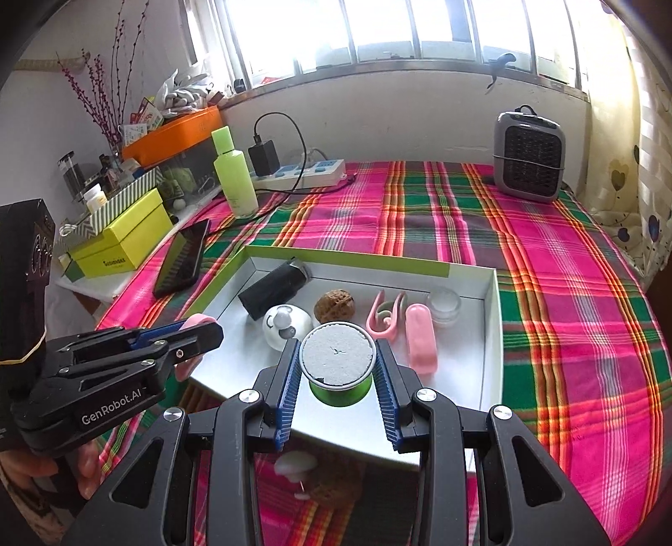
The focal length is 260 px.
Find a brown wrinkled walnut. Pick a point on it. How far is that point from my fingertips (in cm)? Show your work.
Where the fingertips would meet: pixel (336, 352), depth ≈ 12.9 cm
Brown wrinkled walnut: pixel (337, 304), depth ≈ 19.0 cm
Ahead = object depth - fingertip depth = 19.0 - 12.9 = 6.1 cm
Right of the fingertips ≈ 0.1 cm
Down from the fingertips ≈ -2.0 cm
Straight-line distance = sqrt(ahead^2 + right^2 + down^2) = sqrt(6.1^2 + 0.1^2 + (-2.0)^2) = 6.4 cm
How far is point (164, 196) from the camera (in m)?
0.527
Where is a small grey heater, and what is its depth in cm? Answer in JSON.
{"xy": [528, 141], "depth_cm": 24.3}
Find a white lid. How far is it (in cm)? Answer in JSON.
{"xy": [444, 304], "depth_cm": 17.9}
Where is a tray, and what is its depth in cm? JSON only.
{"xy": [470, 372], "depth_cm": 15.3}
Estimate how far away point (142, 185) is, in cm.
39.3
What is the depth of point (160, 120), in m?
0.390
